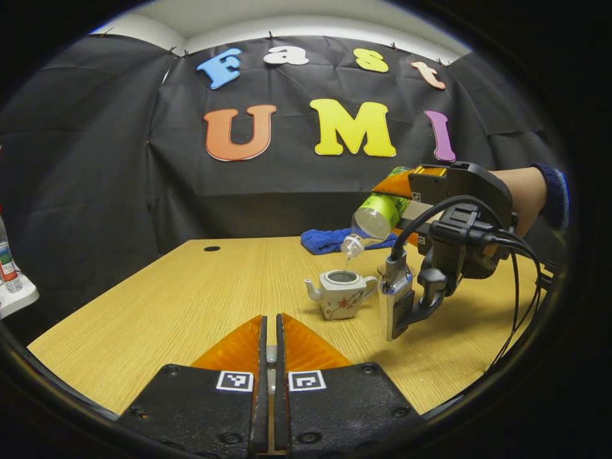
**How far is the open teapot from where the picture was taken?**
The scene depth at the open teapot is 222 mm.

